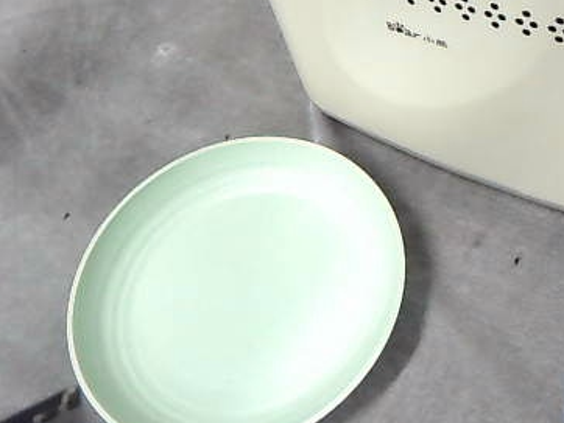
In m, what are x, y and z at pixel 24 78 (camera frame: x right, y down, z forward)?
(-0.202, -0.104, 0.584)

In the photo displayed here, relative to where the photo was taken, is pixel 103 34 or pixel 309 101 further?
pixel 103 34

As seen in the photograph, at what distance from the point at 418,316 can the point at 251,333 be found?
94mm

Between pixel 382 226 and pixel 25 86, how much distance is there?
0.331 metres

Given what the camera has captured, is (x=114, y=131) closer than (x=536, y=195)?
No

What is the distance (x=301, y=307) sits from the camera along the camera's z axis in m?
0.395

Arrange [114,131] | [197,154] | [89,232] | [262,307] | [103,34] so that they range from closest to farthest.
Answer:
[262,307] < [197,154] < [89,232] < [114,131] < [103,34]

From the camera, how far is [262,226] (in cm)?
43.1

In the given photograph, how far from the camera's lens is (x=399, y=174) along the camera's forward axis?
433mm

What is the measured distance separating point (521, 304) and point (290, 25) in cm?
19.4

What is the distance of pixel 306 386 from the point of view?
1.211ft

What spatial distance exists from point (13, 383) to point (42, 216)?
12.0cm

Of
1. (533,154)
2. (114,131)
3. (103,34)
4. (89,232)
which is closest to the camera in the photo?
(533,154)

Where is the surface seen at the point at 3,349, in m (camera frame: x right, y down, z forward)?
(-0.174, 0.087, 0.450)

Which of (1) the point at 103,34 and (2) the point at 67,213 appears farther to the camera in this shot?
(1) the point at 103,34

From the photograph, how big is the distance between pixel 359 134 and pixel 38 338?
240mm

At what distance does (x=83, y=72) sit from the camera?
568 millimetres

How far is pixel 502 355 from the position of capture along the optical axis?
1.162ft

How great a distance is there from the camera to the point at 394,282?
0.376m

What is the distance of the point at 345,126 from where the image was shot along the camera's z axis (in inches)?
18.33

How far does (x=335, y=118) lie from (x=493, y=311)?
0.161 m

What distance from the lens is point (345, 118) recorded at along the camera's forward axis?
0.439 metres

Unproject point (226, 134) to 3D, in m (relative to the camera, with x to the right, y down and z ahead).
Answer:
(-0.037, -0.052, 0.492)
